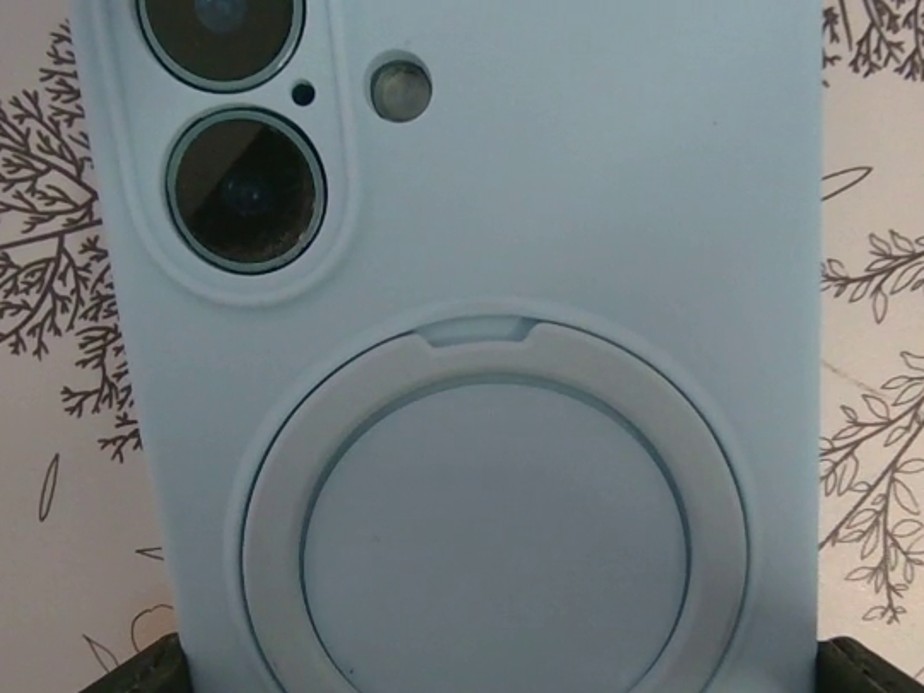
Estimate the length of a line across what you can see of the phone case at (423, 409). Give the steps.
True size ≈ 7.6 cm
Edge pixels: (135, 409), (815, 409)
Apparent size = 815 - 135 = 680 px
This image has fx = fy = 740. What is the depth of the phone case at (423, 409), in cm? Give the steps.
Distance from the camera = focal length · true size / apparent size = 740 · 7.6 / 680 = 8.3 cm
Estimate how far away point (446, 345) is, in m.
0.080
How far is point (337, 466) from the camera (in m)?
0.082
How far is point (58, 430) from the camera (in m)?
0.091
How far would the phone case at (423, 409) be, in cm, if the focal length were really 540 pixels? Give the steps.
Distance from the camera = focal length · true size / apparent size = 540 · 7.6 / 680 = 6.0 cm
